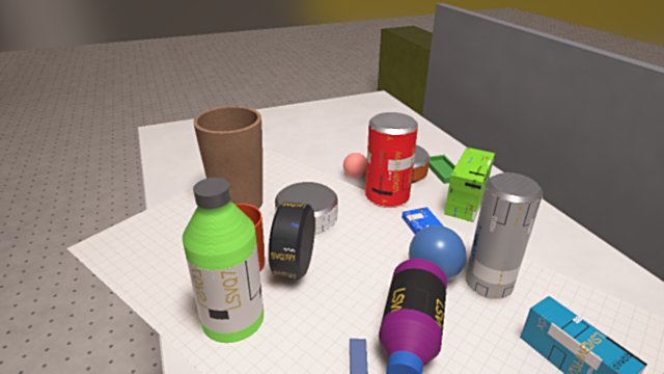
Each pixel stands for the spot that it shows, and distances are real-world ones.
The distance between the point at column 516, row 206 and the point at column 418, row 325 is 6 inches.
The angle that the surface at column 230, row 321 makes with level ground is 90°.
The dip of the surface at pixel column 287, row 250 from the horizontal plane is 67°.
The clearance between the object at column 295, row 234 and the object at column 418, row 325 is 4 inches.
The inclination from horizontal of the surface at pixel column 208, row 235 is 59°.
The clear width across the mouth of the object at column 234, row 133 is 3 inches.
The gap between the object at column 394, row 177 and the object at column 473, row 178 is 2 inches.
